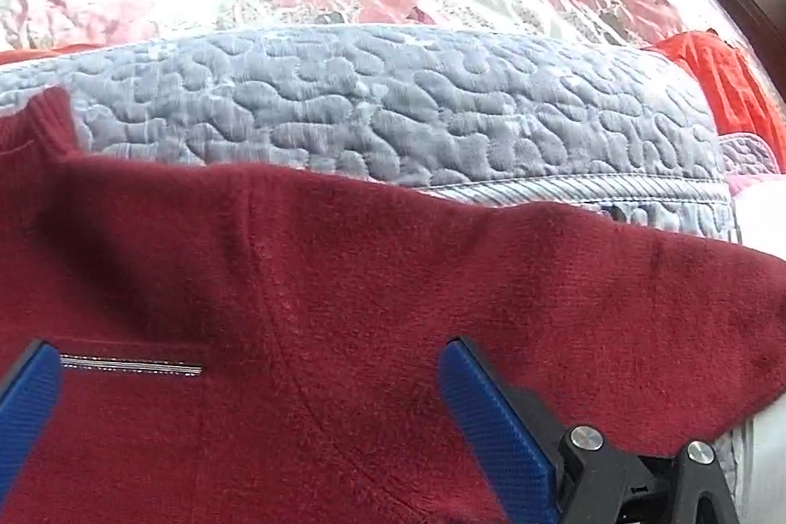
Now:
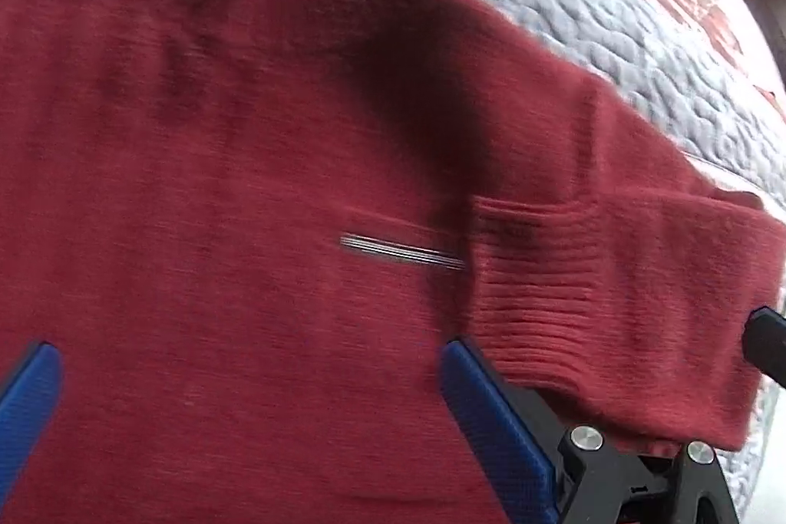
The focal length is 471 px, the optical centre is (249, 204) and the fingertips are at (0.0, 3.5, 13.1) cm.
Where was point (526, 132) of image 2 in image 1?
[160, 247]
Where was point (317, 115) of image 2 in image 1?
[29, 274]
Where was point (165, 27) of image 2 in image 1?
out of view
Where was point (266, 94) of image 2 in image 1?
[0, 266]
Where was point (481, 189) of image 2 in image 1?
[139, 303]
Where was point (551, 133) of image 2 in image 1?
[188, 240]
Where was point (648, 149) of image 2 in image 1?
[353, 209]
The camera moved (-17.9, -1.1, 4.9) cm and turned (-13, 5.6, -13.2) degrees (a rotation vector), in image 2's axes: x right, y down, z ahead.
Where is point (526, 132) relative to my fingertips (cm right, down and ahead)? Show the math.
Match in image 1: (160, 247)
Lens distortion: too large to triangulate
Depth by eye ~ 17.1 cm
Right of the camera ~ 11.6 cm
Down from the camera ~ -3.0 cm
From the fingertips = (right, down, depth) - fingertips = (11.6, -3.0, 17.1) - (0.0, 3.5, 13.1) = (11.6, -6.5, 4.0) cm
Would closing now pinch that exact spot? no
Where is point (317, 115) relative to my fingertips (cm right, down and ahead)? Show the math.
Match in image 1: (29, 274)
Lens distortion: too large to triangulate
Depth by eye ~ 19.0 cm
Right of the camera = (x - centre x) * depth / focal length = (317 - 249) * 19.0 / 471 = 2.7 cm
Down from the camera = (y - centre y) * depth / focal length = (115 - 204) * 19.0 / 471 = -3.6 cm
From the fingertips = (right, down, depth) - fingertips = (2.7, -3.6, 19.0) - (0.0, 3.5, 13.1) = (2.7, -7.1, 5.9) cm
Would closing now pinch that exact spot? no
